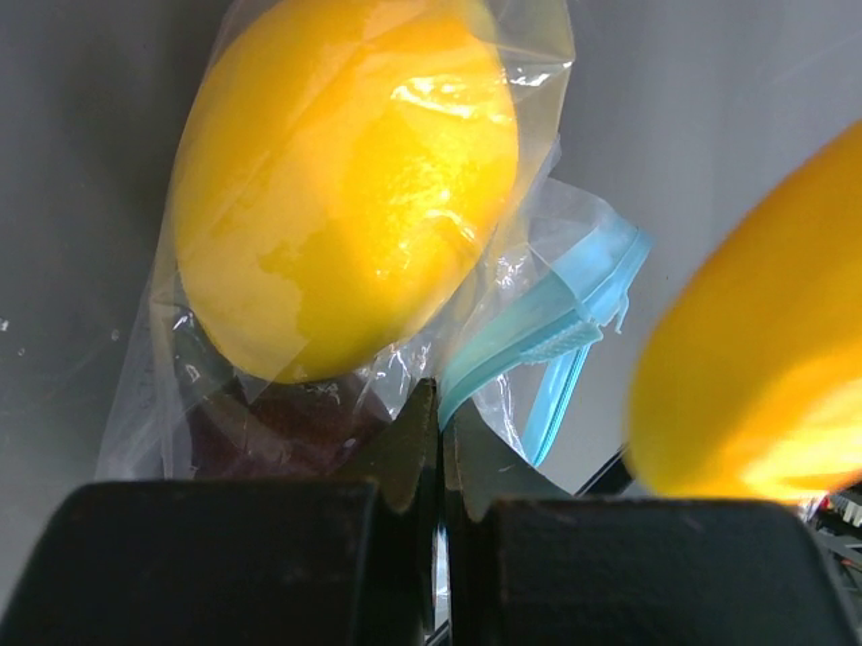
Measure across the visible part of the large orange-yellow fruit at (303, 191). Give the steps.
Actual size ≈ 7.4 cm
Opposite edges: (171, 191), (511, 191)
Size in the image = 511 - 171 = 340 px
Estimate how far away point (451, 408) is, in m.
0.118
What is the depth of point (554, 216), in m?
0.220
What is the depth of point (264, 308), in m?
0.113
